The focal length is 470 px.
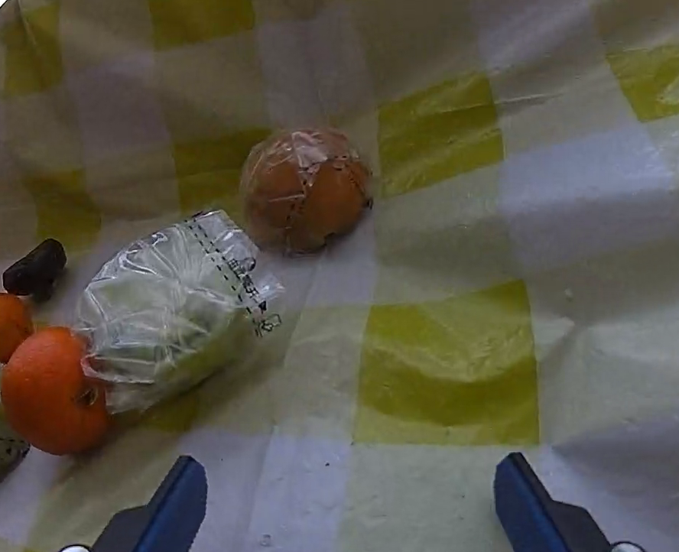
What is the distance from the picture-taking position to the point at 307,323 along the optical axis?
0.175 metres

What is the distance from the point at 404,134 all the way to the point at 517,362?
121mm

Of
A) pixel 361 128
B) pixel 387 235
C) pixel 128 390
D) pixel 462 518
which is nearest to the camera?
pixel 462 518

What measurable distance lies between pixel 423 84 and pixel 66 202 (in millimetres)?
215

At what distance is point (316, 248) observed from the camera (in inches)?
7.99

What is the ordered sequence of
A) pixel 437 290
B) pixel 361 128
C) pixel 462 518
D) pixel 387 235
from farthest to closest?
pixel 361 128, pixel 387 235, pixel 437 290, pixel 462 518

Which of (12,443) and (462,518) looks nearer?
(462,518)

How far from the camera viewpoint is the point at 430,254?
0.577 feet

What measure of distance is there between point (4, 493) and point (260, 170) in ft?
0.571

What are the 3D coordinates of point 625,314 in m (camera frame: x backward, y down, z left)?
(-0.121, 0.009, -0.084)

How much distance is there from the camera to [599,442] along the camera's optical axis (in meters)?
0.110

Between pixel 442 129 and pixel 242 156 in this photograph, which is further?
pixel 242 156

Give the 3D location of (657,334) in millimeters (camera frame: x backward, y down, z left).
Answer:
(-110, 13, -89)

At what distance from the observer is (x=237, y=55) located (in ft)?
0.739

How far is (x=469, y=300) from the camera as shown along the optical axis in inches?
6.21

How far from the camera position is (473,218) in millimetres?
168

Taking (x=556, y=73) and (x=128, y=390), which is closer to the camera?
(x=128, y=390)

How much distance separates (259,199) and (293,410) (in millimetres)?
93

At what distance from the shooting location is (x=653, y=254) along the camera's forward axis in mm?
118

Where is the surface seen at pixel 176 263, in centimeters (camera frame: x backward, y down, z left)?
(-15.6, -0.5, 5.6)

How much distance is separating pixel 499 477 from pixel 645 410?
0.146 feet

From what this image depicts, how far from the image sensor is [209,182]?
247 millimetres

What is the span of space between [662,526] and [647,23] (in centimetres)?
20.7
